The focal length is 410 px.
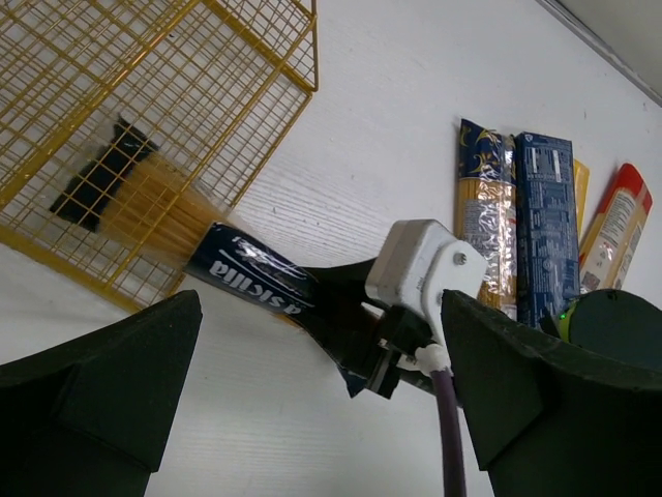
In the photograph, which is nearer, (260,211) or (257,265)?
(257,265)

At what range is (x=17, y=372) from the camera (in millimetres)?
77

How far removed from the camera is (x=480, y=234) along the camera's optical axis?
17.41 inches

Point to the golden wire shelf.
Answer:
(238, 62)

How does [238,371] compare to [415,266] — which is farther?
[238,371]

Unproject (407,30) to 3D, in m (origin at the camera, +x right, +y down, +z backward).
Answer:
(0.082, -0.252, -0.452)

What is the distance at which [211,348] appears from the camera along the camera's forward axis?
328 mm

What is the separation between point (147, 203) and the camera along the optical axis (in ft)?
0.861

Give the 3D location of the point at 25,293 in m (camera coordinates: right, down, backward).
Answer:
(-0.212, 0.027, -0.274)

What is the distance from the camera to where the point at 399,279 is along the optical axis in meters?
0.167

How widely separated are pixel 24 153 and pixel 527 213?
1.560 ft

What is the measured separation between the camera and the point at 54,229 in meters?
0.284

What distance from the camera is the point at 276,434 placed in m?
0.346

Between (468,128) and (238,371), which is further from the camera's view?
(468,128)

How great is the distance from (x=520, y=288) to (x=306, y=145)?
0.288 m

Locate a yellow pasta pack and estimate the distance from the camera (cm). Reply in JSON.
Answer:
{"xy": [248, 274], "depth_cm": 26.8}

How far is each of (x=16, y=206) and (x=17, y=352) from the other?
0.324 ft

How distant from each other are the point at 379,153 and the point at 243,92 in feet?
0.481

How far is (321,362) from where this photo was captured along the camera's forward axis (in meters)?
0.370
